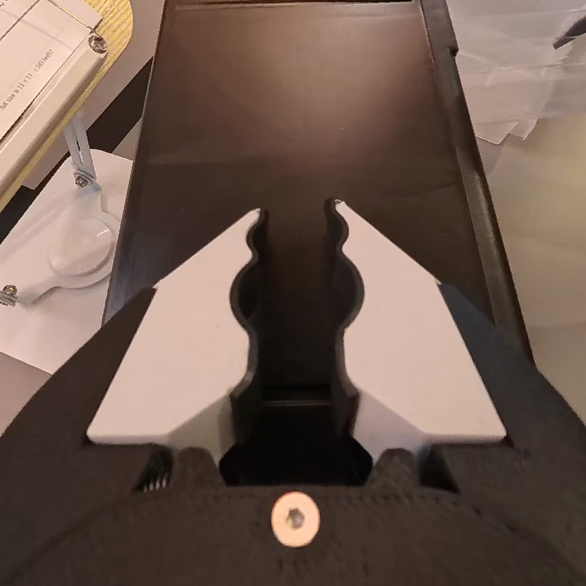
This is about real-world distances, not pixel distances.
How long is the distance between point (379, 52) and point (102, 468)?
209mm

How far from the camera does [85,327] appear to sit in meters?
0.369

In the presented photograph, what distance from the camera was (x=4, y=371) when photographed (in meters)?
0.362

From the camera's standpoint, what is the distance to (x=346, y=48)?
189 mm

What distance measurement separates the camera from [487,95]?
25.1 cm

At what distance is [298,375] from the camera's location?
14.0cm

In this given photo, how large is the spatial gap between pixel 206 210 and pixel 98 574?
0.435 ft

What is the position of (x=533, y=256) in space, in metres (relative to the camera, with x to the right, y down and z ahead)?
(0.238, -0.040, 0.381)

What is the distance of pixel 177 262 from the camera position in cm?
15.5

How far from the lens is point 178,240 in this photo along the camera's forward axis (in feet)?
0.517

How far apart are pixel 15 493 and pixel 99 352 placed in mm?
26

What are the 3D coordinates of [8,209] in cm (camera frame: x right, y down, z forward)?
(-30.7, -9.3, 41.5)

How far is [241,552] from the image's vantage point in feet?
0.164

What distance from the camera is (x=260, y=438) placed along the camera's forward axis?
13.6cm

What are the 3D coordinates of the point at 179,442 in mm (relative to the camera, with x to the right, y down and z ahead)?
(-18, 24, 66)
